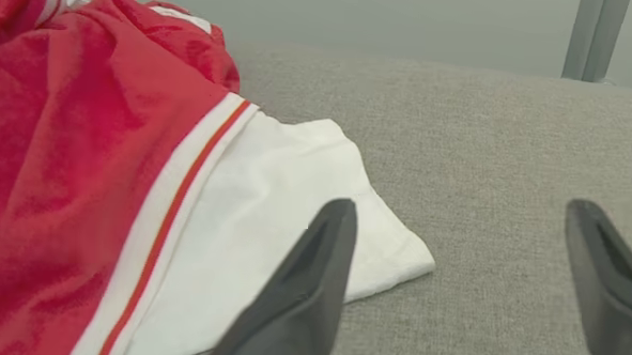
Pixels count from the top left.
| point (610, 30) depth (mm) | 680 |
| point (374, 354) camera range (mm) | 202 |
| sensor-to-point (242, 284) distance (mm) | 230 |
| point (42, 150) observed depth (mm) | 224 |
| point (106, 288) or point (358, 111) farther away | point (358, 111) |
